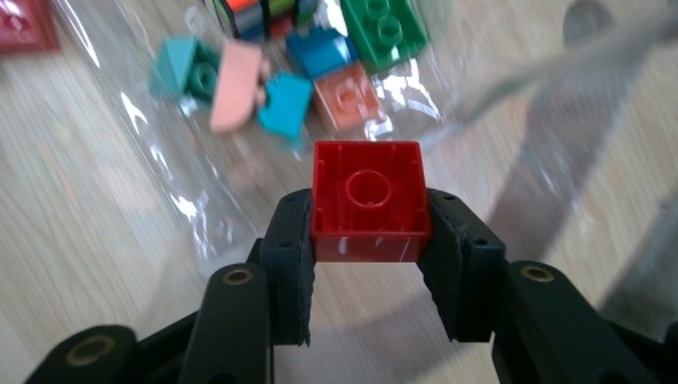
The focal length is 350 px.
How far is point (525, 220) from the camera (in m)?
0.258
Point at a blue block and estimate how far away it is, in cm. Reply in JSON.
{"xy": [320, 50], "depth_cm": 19.2}
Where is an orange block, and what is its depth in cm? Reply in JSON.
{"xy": [344, 98], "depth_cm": 20.0}
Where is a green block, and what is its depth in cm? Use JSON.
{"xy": [384, 31], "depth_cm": 18.7}
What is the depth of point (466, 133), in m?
0.246
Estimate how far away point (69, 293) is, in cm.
19.4
